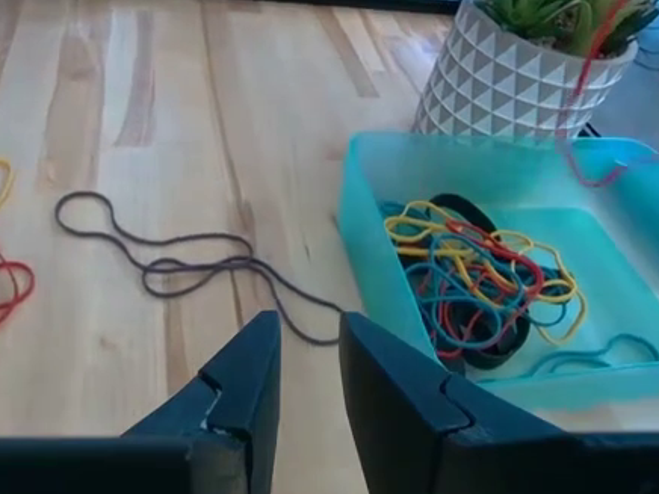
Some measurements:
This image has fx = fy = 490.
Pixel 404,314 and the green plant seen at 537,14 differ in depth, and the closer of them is pixel 404,314.
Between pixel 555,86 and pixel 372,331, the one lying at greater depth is pixel 555,86.
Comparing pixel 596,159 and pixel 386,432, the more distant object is pixel 596,159.
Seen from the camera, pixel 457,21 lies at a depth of 394 mm.
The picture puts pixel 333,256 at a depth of 350 mm.
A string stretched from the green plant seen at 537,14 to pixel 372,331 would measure 345 mm.
